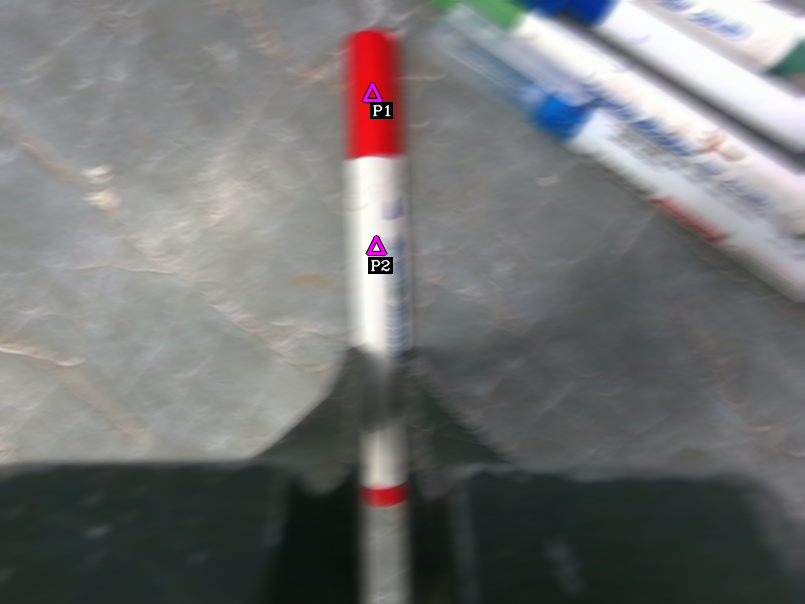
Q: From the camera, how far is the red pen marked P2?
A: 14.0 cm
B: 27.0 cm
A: A
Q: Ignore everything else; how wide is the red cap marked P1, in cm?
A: 1.3 cm
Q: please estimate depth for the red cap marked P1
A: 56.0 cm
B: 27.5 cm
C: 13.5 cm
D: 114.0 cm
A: C
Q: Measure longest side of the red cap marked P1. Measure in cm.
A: 3.0 cm
